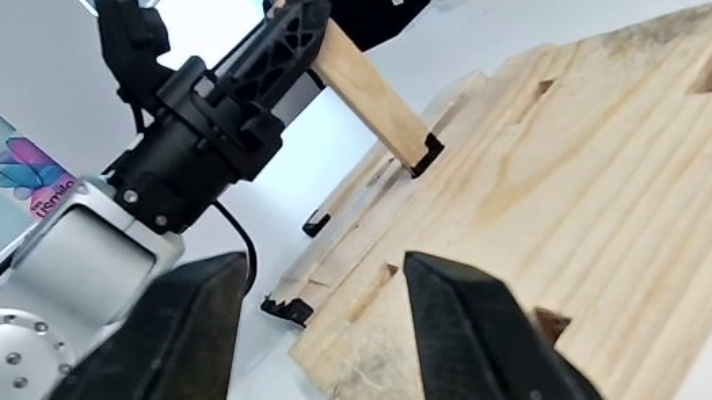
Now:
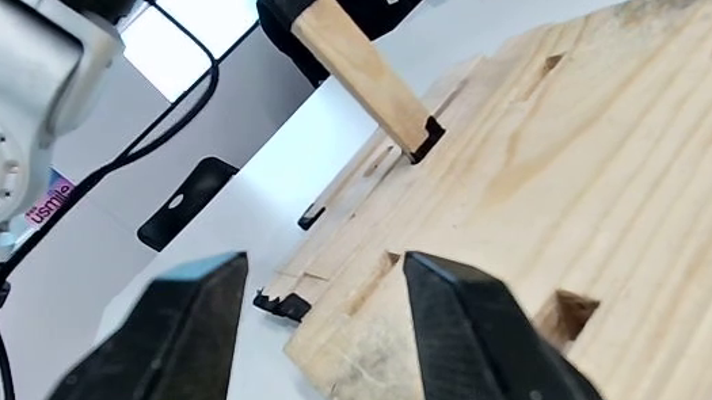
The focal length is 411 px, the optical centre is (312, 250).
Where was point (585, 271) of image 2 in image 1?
[560, 291]
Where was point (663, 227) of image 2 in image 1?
[630, 253]
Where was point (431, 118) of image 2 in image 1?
[431, 135]
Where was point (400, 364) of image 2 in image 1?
[396, 369]
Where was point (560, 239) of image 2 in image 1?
[541, 260]
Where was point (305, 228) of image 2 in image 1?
[310, 234]
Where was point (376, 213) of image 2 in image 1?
[377, 225]
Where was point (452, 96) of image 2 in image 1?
[452, 112]
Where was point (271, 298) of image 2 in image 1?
[278, 303]
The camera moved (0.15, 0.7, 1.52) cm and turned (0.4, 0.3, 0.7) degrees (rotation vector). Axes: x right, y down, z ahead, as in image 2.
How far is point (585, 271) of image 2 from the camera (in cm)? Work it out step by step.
In image 1: (560, 291)
Lens distortion: small
With the camera's turn undone = (560, 291) rotated by (-0.4, -0.3, -0.7) degrees = (558, 291)
Parallax in x = 558 − 585 = -27 px
Pixels from centre = 558 − 312 = 246 px
Depth = (focal length × move right − pixels from centre × move ahead) / parallax = (411 × 0.15 − 246 × 1.52) / (-27) = (61.65 − 373.92) / (-27) = -312.27 / (-27) = 11.6 cm
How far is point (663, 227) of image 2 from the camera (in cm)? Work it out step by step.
In image 1: (630, 253)
Lens distortion: small
With the camera's turn undone = (630, 253) rotated by (-0.4, -0.3, -0.7) degrees = (627, 252)
Parallax in x = 627 − 663 = -36 px
Pixels from centre = 627 − 312 = 315 px
Depth = (focal length × move right − pixels from centre × move ahead) / parallax = (411 × 0.15 − 315 × 1.52) / (-36) = (61.65 − 478.8) / (-36) = -417.15 / (-36) = 11.6 cm
